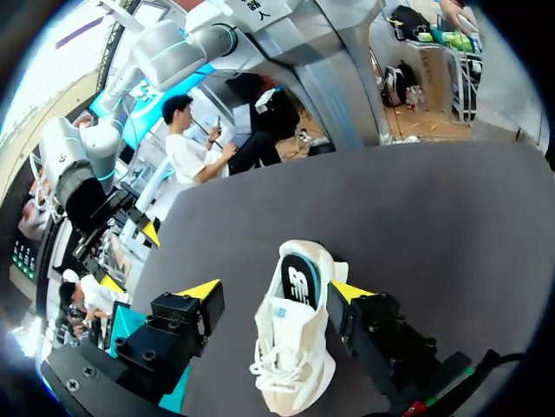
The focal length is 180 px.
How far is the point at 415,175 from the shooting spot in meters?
0.287

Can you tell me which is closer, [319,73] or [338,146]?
[319,73]

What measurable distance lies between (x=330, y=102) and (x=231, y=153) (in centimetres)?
83.9

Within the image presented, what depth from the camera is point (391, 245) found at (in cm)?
25.9

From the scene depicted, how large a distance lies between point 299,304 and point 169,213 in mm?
946

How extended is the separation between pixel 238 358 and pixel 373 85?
3.074 feet

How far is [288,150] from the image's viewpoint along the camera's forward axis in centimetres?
198.3

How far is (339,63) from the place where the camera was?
16.60 inches

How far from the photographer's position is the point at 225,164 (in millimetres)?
1222

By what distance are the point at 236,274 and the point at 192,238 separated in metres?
0.287

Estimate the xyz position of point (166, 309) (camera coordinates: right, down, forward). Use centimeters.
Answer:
(-5.0, 4.4, 6.5)

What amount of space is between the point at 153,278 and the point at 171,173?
4374mm

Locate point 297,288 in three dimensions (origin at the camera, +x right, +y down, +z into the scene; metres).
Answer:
(0.030, 0.102, 0.231)

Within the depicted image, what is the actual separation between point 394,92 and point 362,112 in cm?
143.7

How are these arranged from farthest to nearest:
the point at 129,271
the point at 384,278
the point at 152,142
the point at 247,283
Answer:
the point at 152,142
the point at 129,271
the point at 247,283
the point at 384,278

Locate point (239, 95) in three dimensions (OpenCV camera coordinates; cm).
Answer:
(-37.3, -120.7, 160.1)

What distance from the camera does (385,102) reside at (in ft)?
4.889

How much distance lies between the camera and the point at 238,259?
0.430 m

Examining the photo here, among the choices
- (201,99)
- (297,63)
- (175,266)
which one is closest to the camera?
(297,63)

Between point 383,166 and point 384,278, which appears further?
point 383,166

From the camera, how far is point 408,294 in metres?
0.202

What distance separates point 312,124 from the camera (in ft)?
6.642

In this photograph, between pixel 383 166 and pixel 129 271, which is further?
pixel 129 271
